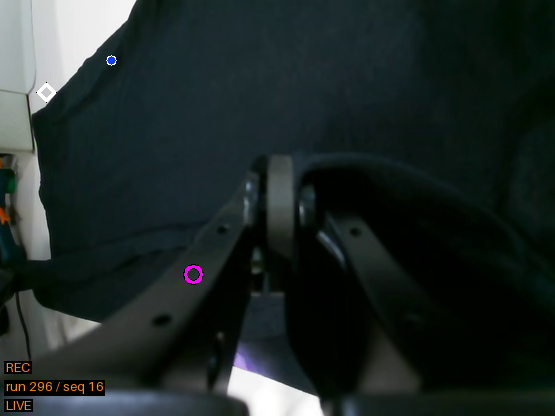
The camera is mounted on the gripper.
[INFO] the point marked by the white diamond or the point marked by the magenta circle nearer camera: point marked by the magenta circle
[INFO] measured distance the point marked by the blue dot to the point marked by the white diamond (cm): 25.8
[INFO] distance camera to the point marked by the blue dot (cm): 35.8
